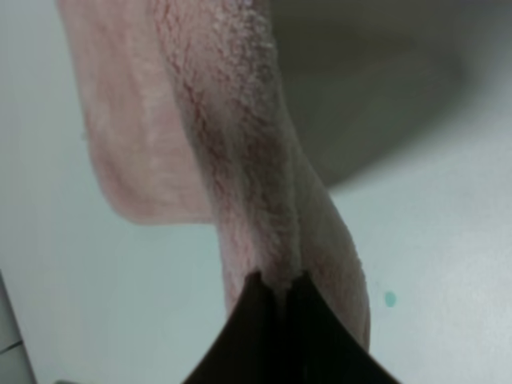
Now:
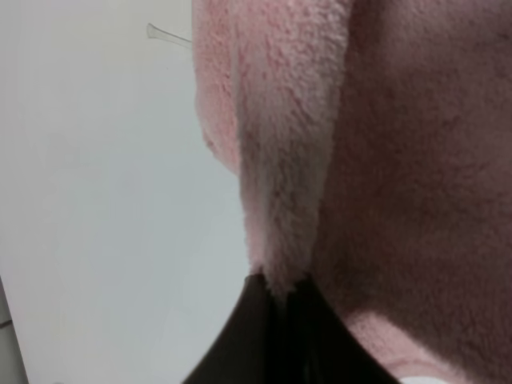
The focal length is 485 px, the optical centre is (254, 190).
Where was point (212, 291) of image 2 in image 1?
[147, 284]
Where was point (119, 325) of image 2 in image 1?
[99, 321]
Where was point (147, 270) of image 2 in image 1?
[110, 278]
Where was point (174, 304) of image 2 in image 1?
[128, 298]
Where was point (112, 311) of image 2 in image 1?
[93, 312]
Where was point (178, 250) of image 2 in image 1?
[125, 260]
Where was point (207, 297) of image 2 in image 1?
[145, 288]
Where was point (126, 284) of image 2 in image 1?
[99, 290]
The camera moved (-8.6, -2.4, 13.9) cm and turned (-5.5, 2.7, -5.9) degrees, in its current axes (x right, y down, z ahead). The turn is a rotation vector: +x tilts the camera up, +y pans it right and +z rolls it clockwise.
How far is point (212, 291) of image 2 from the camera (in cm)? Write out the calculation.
In image 1: (147, 284)
Lens distortion: small
With the camera's turn undone = (147, 284) rotated by (5.5, -2.7, 5.9) degrees = (118, 225)
Disparity in x = 118 - 212 = -94 px
Pixels from centre = 118 - 254 = -136 px
Depth = (focal length · move right - pixels from centre · move ahead) / disparity = (485 · (-8.6) - (-136) · 13.9) / (-94) = (-4171 - (-1890.4)) / (-94) = -2280.6 / (-94) = 24.3 cm
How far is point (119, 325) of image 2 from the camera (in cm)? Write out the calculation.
In image 1: (99, 321)
Lens distortion: small
With the camera's turn undone = (99, 321) rotated by (5.5, -2.7, 5.9) degrees = (66, 256)
Disparity in y = 256 - 325 = -69 px
Pixels from centre = 256 - 190 = 66 px
Depth = (focal length · move down - pixels from centre · move ahead) / disparity = (485 · (-2.4) - 66 · 13.9) / (-69) = (-1164 - 917.4) / (-69) = -2081.4 / (-69) = 30.2 cm
